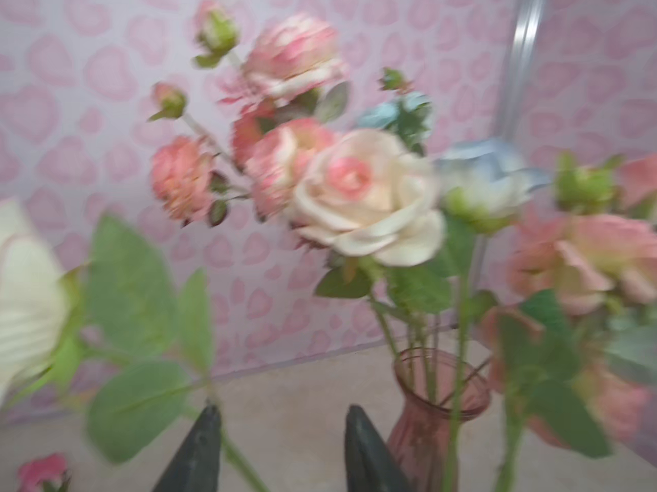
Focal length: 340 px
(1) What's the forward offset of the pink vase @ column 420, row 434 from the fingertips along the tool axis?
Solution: 6.9 inches
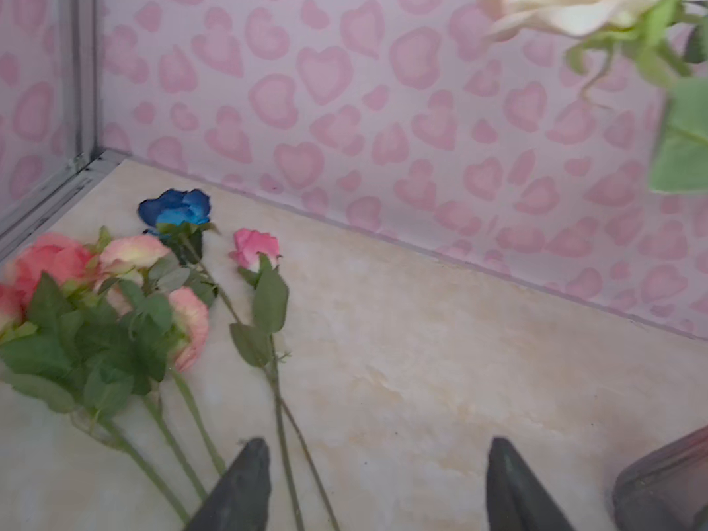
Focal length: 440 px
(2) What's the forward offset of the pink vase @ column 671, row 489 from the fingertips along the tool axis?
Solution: 7.0 inches
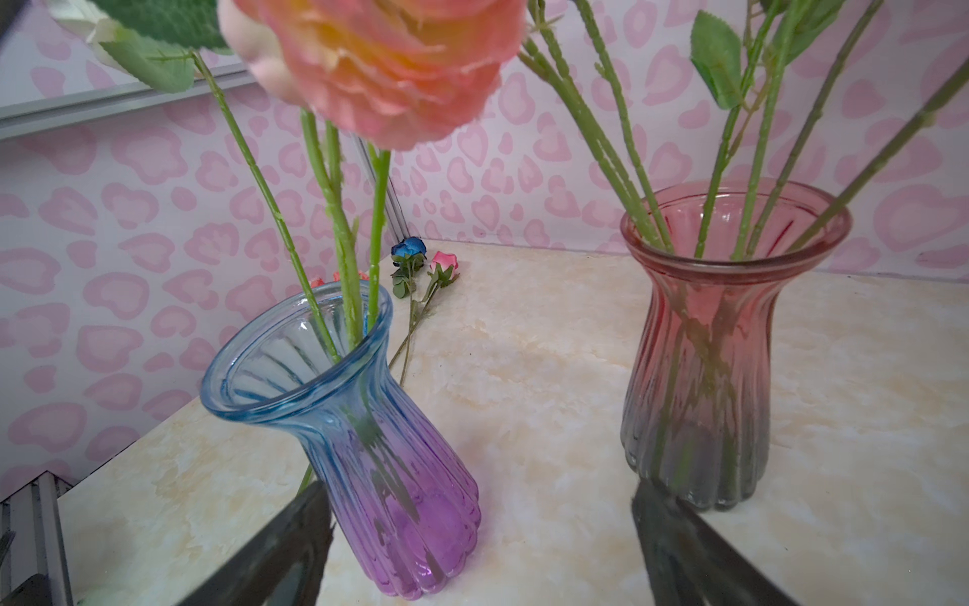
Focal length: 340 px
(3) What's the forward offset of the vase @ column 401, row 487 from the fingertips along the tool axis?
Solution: 3.2 inches
